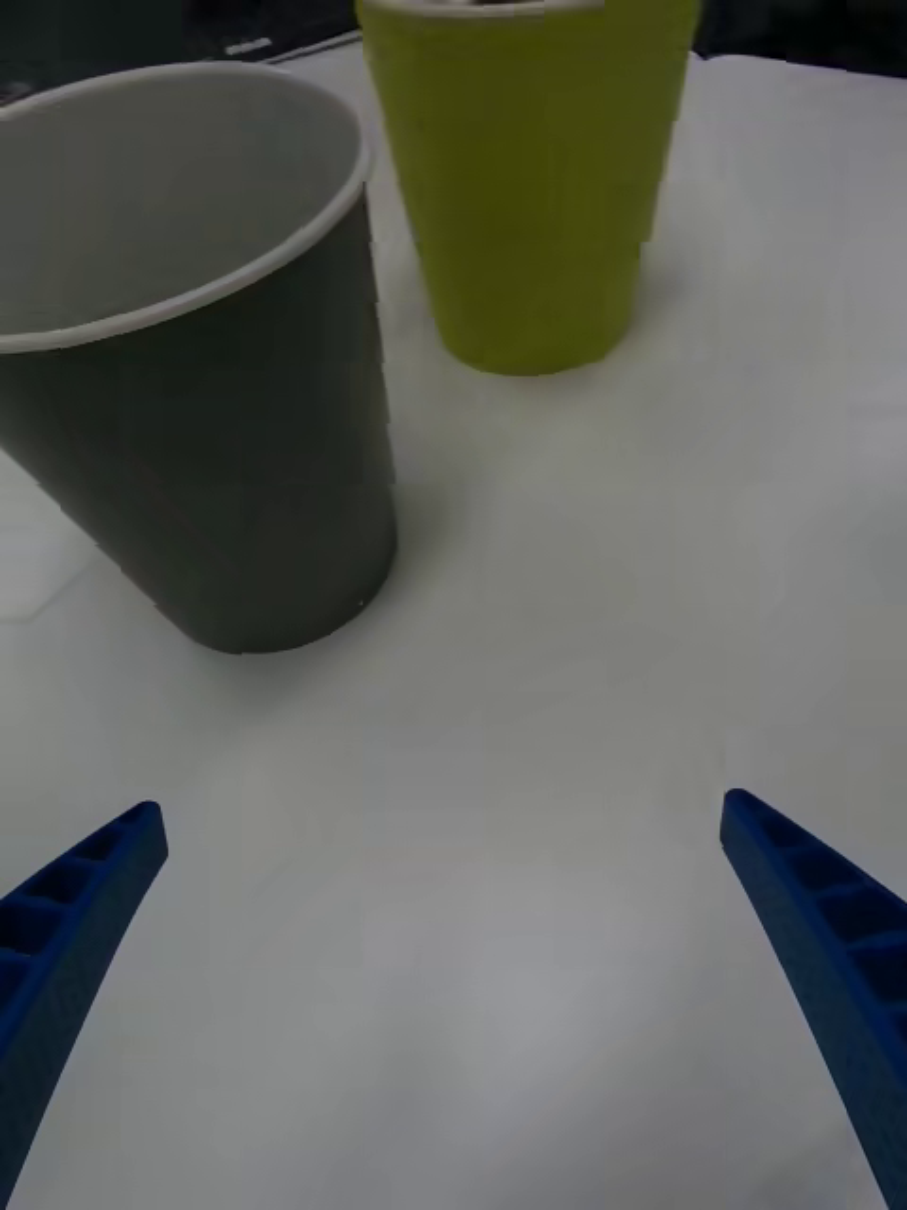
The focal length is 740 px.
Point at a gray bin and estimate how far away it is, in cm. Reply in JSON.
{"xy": [199, 379], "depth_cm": 25.7}
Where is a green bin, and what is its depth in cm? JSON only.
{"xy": [528, 180], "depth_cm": 41.7}
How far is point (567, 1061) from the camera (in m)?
0.303
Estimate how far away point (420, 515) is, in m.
0.478
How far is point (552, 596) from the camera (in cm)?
43.3
